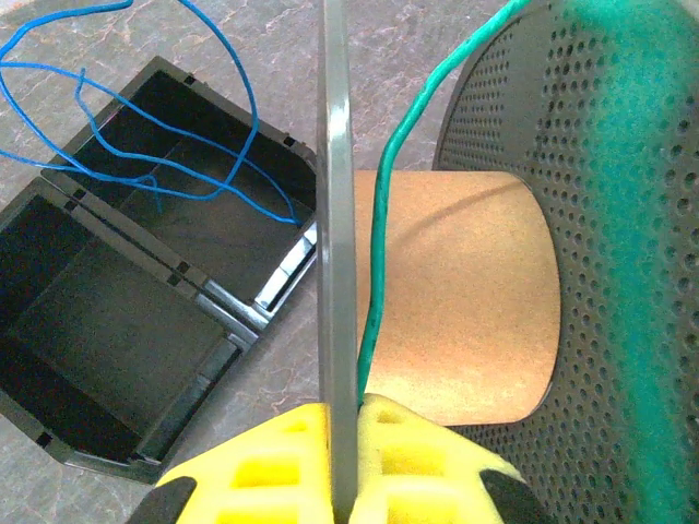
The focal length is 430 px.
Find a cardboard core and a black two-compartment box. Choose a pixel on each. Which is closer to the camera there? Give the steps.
Cardboard core: pixel (466, 348), depth: about 11.2 cm
Black two-compartment box: pixel (132, 300), depth: about 34.0 cm
Comparison: 11.2 < 34.0
Closer: cardboard core
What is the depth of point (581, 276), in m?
0.10
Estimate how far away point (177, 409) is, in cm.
28.2
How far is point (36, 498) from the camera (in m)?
0.30
